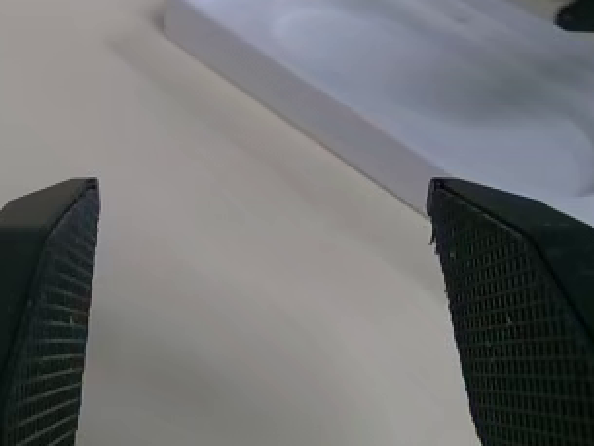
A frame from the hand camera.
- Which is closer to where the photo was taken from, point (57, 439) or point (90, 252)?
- Point (57, 439) is closer to the camera.
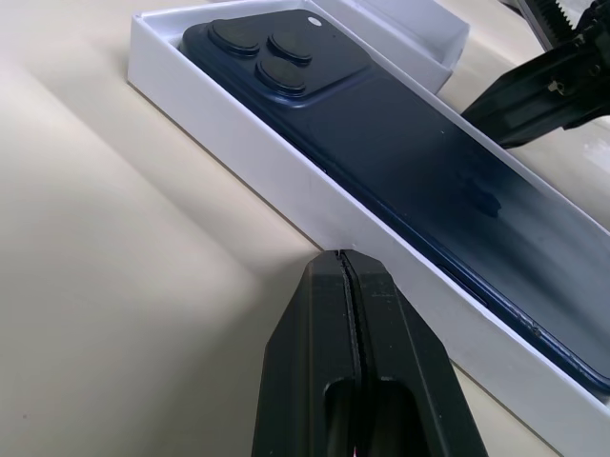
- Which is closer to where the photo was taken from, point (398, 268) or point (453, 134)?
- Point (398, 268) is closer to the camera.
